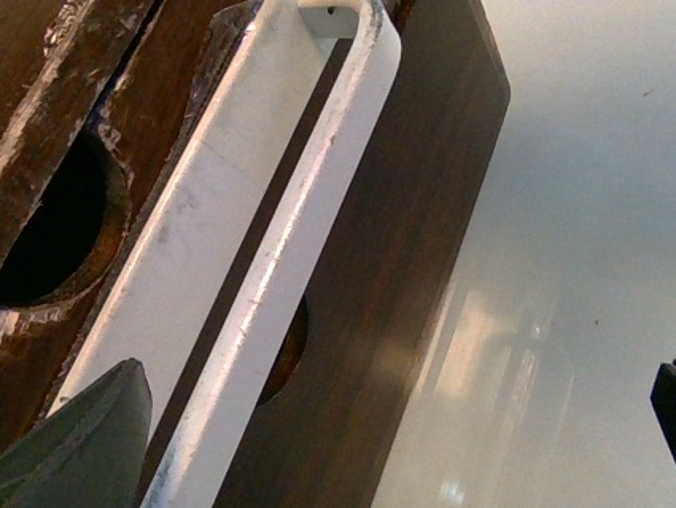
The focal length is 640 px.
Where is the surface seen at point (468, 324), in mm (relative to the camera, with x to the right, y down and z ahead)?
(61, 33, 296)

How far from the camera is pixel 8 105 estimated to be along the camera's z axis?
0.119m

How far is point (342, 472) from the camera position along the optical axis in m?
0.247

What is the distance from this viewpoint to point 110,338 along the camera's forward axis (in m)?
0.135

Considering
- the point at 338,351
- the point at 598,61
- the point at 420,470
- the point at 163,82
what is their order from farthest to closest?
the point at 598,61
the point at 420,470
the point at 338,351
the point at 163,82

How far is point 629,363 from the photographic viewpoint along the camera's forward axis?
0.844 ft

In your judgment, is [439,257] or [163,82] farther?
[439,257]

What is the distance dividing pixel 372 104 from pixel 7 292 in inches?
3.58

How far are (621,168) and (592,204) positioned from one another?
0.89 inches

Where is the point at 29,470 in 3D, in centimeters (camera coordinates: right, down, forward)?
(-3.6, 2.5, 7.3)

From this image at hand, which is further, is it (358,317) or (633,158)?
(633,158)

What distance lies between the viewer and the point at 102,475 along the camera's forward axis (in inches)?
3.34

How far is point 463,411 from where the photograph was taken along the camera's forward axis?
279 mm

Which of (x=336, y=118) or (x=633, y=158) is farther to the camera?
(x=633, y=158)

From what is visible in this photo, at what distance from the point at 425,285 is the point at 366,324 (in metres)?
0.053

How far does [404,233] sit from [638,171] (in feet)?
0.399

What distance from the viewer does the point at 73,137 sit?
0.126 metres

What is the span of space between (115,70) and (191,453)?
0.079 meters

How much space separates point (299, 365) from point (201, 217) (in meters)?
0.073

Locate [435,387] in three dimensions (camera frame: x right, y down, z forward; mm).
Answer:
(44, 61, 290)

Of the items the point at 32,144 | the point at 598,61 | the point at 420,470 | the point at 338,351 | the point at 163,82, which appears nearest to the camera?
the point at 32,144

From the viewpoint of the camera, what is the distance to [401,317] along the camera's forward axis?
26.9 cm

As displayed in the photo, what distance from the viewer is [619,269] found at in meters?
0.276
